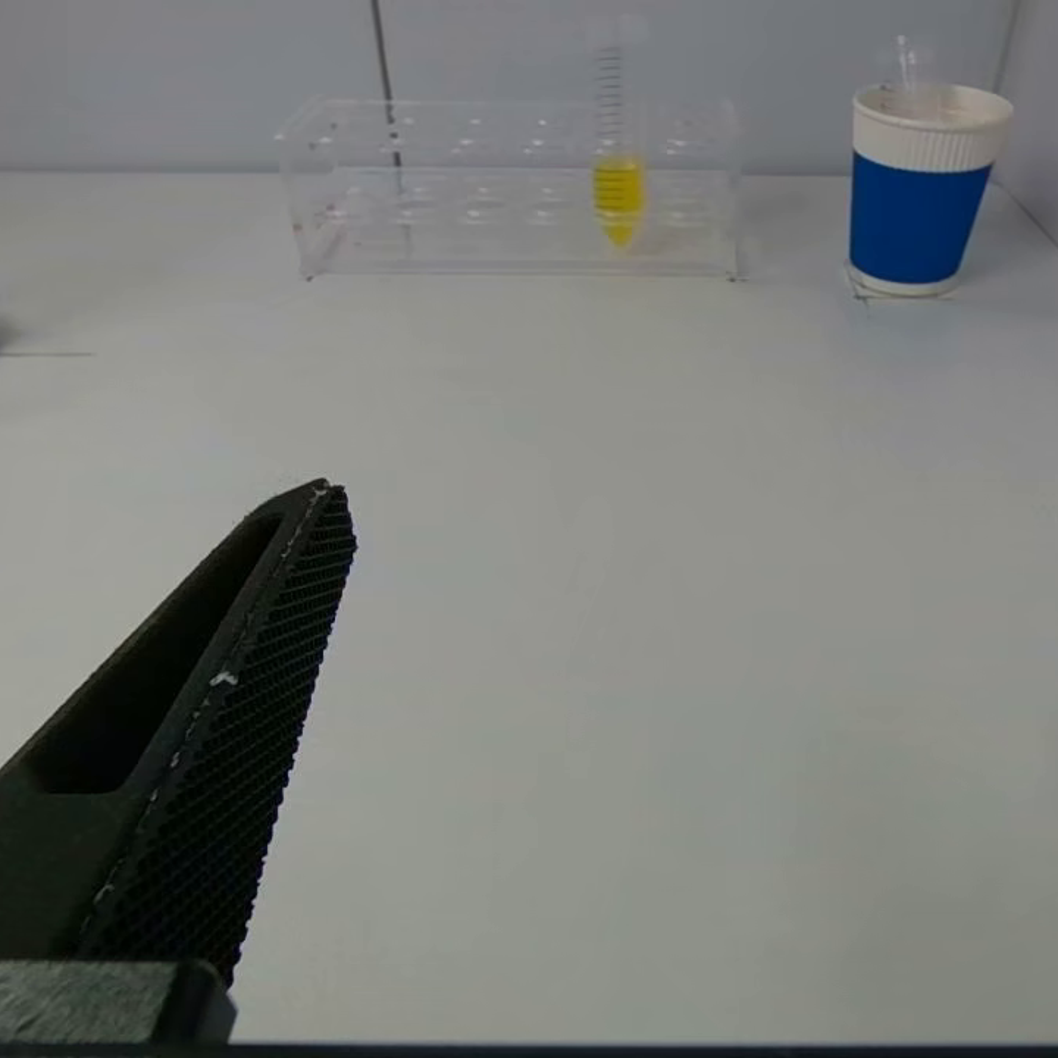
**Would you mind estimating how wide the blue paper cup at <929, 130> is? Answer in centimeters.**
Maybe 6.2 centimeters.

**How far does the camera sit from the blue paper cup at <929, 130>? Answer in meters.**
Estimated at 0.441 meters.

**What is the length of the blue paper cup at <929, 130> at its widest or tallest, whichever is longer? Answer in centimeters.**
Roughly 10.9 centimeters.

